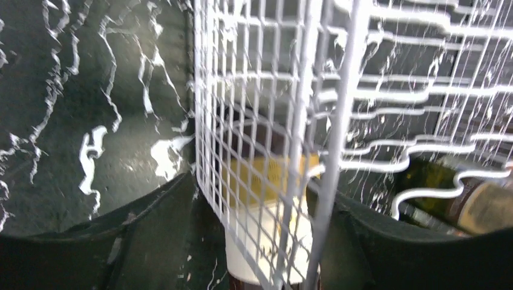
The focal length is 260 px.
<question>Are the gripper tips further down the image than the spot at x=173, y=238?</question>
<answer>No</answer>
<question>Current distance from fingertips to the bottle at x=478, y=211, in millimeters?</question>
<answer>Around 308 mm</answer>
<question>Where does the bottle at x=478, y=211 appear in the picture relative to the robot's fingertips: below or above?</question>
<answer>Below</answer>
